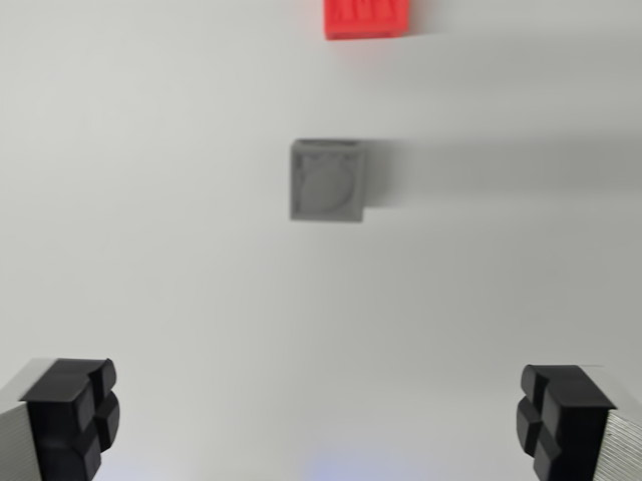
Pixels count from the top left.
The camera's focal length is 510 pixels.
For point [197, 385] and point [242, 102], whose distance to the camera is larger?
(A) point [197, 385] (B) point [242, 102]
(A)

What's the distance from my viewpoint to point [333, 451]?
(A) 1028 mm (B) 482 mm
(B)

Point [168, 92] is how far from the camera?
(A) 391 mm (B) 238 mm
(A)

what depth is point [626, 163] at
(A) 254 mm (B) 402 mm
(B)

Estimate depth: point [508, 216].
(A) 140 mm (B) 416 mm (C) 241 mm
(B)

